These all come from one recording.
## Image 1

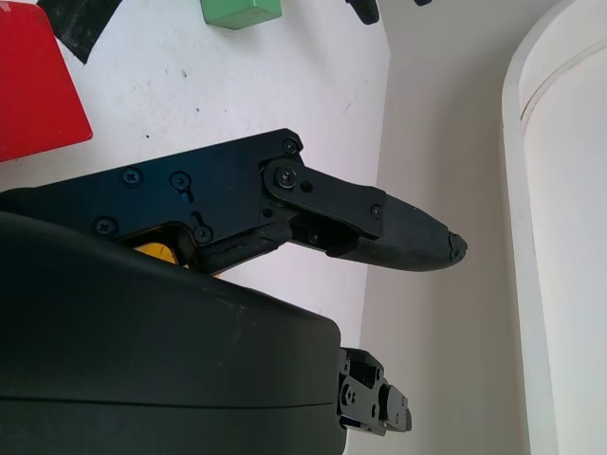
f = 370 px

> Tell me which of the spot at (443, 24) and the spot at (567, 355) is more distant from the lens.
spot at (443, 24)
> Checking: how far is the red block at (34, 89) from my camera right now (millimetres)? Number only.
135
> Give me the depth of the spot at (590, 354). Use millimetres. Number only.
576
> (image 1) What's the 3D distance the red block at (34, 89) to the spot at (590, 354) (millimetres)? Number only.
737
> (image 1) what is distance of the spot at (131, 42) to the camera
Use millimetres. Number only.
225
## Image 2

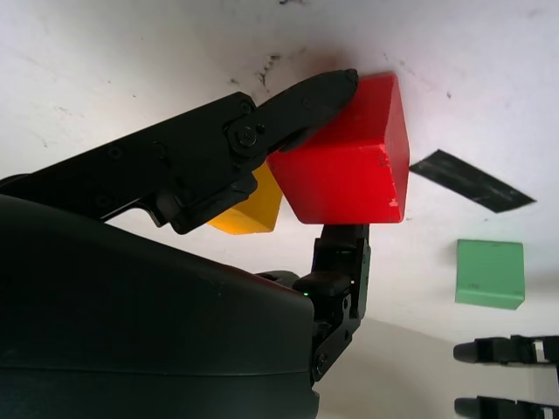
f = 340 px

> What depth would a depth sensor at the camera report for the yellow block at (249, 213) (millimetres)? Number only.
212
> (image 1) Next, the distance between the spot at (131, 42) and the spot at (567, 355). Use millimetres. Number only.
701
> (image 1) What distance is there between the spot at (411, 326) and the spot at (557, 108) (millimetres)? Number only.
536
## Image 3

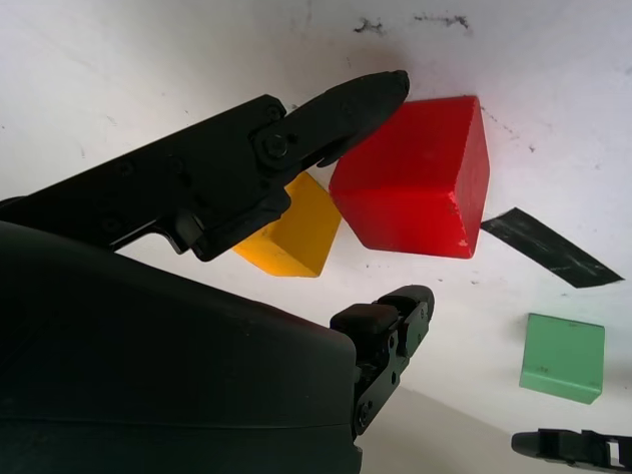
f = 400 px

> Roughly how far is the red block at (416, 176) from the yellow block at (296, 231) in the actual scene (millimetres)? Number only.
100
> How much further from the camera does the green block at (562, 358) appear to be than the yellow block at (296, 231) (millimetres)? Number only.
46
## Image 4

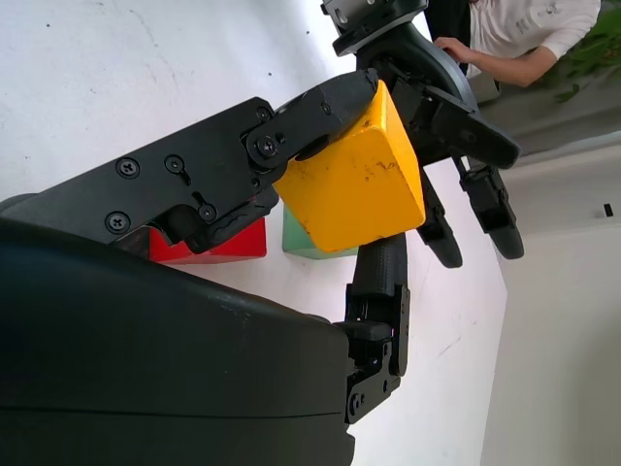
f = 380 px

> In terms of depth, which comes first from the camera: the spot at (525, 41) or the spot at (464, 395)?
spot at (464, 395)
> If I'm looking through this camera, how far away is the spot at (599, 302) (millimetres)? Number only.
1015
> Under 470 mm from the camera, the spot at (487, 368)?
No
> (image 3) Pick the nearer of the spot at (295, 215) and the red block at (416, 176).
red block at (416, 176)
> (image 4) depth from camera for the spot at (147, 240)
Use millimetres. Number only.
212
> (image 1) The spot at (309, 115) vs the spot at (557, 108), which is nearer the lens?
spot at (309, 115)
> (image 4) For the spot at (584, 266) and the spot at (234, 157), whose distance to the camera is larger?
spot at (584, 266)
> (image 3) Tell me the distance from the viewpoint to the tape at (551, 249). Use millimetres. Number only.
212
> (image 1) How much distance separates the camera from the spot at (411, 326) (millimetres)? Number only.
664
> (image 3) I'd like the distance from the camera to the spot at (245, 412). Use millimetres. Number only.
68
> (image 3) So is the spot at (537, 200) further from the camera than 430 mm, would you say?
No
